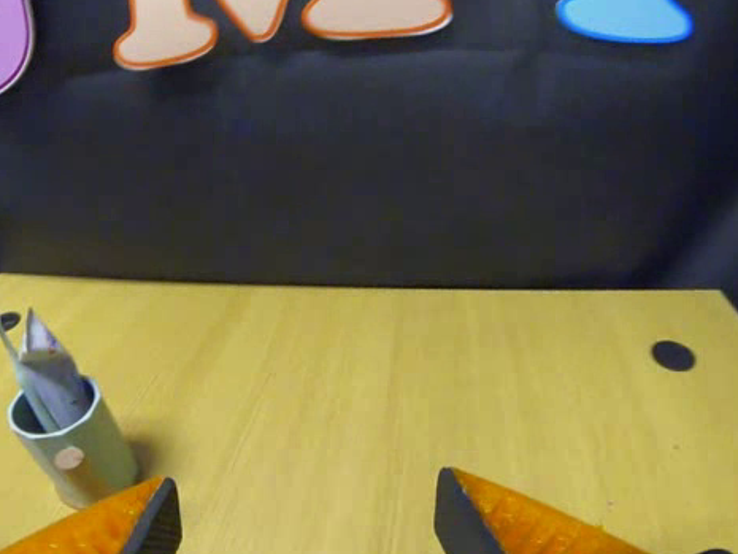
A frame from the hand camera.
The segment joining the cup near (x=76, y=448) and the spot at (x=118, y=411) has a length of 173 mm.
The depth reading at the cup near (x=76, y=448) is 295 mm.
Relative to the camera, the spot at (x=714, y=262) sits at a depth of 599 mm.
